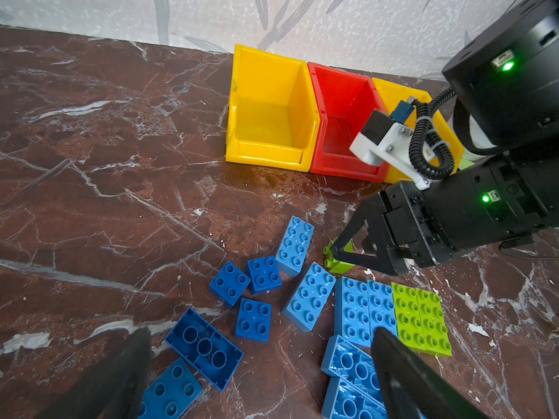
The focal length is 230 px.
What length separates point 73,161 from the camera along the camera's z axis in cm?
27.2

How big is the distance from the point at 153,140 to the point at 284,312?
27.7 cm

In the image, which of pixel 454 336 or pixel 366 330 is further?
pixel 454 336

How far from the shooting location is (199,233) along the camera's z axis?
275 mm

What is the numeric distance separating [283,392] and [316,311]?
0.076 metres

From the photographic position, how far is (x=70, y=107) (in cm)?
30.9

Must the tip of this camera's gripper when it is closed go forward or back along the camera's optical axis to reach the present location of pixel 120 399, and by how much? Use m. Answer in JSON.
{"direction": "back", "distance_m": 0.019}

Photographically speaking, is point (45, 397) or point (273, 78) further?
point (273, 78)

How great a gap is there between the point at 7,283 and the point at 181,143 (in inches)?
9.15

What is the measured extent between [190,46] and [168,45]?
0.175 ft

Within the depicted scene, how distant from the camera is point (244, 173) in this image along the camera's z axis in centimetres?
34.1

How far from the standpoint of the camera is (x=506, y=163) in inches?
6.76

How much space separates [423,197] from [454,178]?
2.4 cm

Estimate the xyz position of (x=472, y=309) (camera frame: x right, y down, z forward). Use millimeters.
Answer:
(258, 126, 340)

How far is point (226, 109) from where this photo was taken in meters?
0.398

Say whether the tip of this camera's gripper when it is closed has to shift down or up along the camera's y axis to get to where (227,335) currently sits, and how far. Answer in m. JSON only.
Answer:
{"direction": "down", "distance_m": 0.067}

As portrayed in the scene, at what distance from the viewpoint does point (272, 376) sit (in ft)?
0.746

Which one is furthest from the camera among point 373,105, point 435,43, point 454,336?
point 435,43

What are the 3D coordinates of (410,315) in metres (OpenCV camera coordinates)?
(0.149, 0.114, 0.285)

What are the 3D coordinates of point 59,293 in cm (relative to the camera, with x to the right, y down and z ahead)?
(-20.7, 7.4, 20.5)

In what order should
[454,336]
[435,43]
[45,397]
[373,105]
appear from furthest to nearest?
[435,43] > [373,105] > [454,336] > [45,397]

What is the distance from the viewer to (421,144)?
19.7cm

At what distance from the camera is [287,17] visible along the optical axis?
500 millimetres

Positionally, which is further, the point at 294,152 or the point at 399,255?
the point at 294,152

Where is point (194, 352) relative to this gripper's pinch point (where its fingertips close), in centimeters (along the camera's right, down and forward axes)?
(-6.6, 6.6, 10.6)

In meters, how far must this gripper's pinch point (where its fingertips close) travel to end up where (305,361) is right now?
0.180

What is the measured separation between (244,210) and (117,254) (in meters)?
0.151
